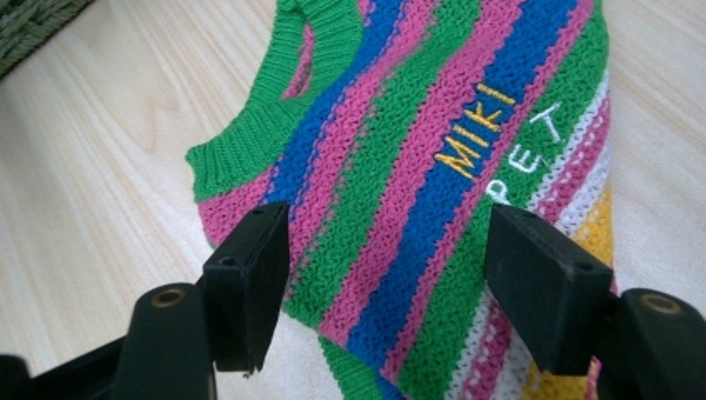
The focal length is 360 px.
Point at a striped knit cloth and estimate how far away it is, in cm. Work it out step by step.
Pixel: (457, 120)
Endpoints: (197, 199), (610, 199)
Size in pixels = 610 − 197 = 413 px
Real size ≈ 13.7 cm
Depth = focal length × real size ÷ size in pixels = 360 × 13.7 ÷ 413 = 11.9 cm
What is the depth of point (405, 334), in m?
0.098
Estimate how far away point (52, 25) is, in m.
0.199
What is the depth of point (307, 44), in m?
0.156
